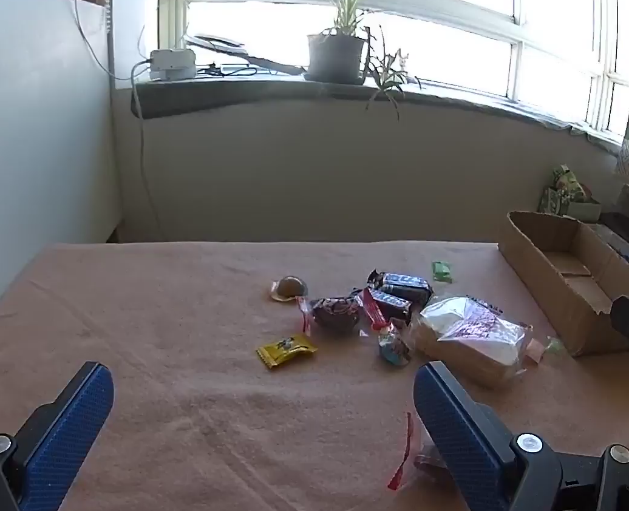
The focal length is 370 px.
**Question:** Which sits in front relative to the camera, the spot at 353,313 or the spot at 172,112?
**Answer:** Looks like the spot at 353,313.

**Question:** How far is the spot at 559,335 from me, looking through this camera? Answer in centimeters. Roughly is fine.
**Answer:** Close to 36 cm.

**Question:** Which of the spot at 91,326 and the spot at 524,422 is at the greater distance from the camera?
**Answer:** Farther: the spot at 91,326

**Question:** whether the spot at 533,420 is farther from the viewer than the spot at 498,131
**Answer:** no

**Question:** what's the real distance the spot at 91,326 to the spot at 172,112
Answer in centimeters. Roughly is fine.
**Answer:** ~58 cm

